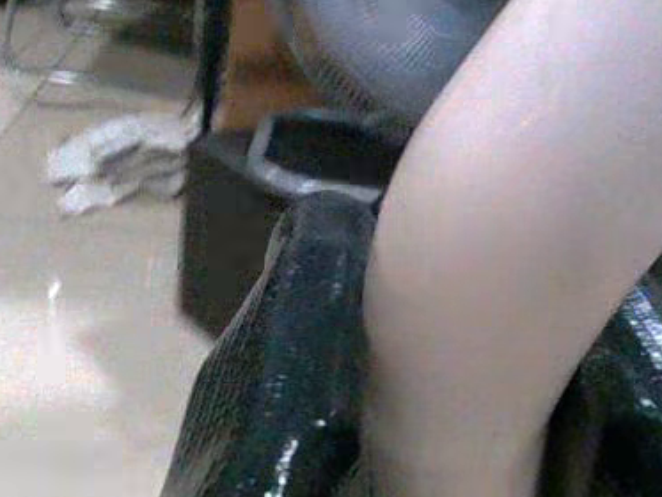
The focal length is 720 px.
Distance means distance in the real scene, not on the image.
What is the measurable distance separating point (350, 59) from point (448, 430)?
0.655 m

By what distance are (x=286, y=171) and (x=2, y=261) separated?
18.38 inches

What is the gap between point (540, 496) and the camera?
0.072 m

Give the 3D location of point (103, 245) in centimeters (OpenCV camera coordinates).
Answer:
(-32.4, -0.6, 105.7)

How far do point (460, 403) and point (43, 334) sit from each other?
93.6cm

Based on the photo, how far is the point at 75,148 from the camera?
1.211 m

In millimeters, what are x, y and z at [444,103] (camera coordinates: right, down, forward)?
(10, -12, 60)

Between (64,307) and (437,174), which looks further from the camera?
(64,307)

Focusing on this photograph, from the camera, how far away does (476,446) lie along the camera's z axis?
0.066m

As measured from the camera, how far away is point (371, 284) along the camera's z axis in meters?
0.066

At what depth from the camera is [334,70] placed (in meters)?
0.703

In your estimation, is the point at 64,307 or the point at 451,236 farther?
the point at 64,307

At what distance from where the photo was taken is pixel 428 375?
63mm

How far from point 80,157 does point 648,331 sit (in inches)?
47.96

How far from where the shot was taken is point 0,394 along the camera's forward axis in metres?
0.854

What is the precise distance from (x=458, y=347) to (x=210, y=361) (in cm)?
2.1

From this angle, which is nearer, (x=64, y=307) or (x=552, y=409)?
(x=552, y=409)

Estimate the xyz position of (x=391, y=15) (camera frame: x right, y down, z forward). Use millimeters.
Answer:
(58, -225, 671)

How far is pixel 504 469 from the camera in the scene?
68 millimetres

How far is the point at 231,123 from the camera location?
3.604ft
